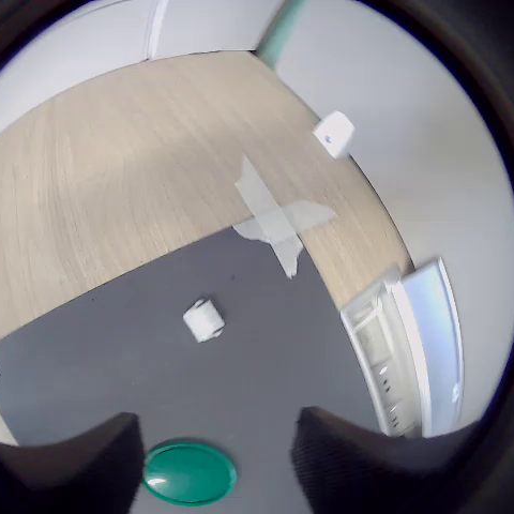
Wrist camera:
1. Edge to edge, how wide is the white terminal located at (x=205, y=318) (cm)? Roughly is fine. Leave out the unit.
3
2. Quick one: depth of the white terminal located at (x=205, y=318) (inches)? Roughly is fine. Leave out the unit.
9
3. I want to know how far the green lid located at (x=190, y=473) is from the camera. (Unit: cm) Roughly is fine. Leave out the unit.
20
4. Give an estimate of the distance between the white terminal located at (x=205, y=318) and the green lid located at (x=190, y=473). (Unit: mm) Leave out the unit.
151
